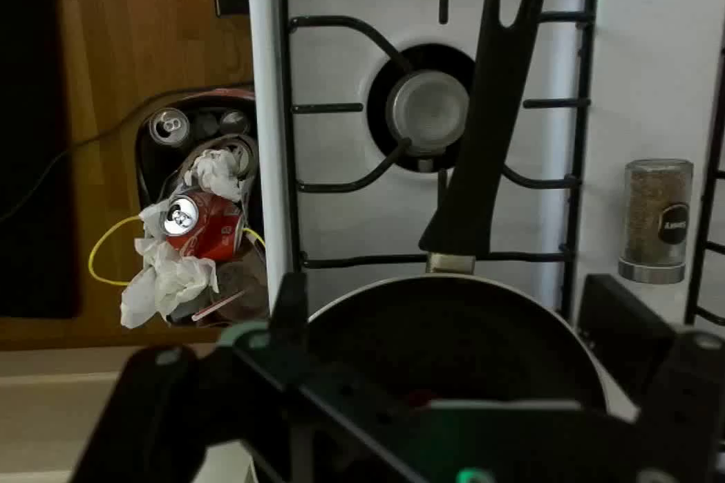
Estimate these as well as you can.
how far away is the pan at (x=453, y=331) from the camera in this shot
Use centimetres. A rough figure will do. It's roughly 39 cm from the lens.
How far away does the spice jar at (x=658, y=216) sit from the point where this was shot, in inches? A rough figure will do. I'd estimate 14 in.
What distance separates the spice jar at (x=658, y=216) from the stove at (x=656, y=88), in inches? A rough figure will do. Around 4 in, point to point.
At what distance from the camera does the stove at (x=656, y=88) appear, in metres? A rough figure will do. That's 0.38 m.
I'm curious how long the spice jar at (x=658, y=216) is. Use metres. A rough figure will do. About 0.09 m, I think.
